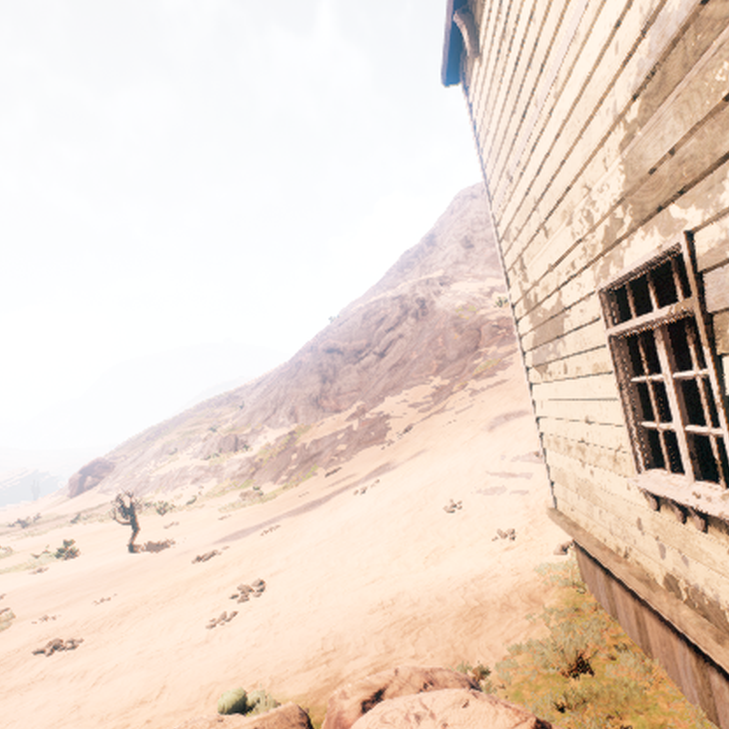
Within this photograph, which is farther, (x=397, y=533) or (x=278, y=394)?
(x=278, y=394)

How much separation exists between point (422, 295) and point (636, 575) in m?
31.7

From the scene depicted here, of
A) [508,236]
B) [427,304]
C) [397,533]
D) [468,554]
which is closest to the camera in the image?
[508,236]

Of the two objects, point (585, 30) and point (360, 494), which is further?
point (360, 494)

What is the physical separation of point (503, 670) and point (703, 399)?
147 inches

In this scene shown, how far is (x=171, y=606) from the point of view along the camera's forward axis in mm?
10120

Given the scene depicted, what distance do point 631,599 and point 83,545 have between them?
21.1 m

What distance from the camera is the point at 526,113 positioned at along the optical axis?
522cm

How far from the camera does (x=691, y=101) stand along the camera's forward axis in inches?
101

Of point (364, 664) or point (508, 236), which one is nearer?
point (364, 664)

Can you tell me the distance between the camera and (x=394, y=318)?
35.2 metres

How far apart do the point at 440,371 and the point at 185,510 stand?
44.2 ft

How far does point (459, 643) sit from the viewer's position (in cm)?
622

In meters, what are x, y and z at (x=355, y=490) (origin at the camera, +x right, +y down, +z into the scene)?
(-0.20, 3.42, 14.99)

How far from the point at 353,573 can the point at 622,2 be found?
8.97 m

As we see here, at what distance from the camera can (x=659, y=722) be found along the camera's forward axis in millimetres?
4118

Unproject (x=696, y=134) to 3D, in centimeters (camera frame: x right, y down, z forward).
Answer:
(158, -108, 261)

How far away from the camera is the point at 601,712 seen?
414cm

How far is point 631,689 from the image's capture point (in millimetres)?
4476

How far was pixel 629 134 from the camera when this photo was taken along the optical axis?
10.8ft

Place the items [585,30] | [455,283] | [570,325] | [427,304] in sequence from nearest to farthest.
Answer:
1. [585,30]
2. [570,325]
3. [427,304]
4. [455,283]

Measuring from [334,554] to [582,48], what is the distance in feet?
31.2

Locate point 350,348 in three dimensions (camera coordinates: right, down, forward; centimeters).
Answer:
(-82, -94, 3687)
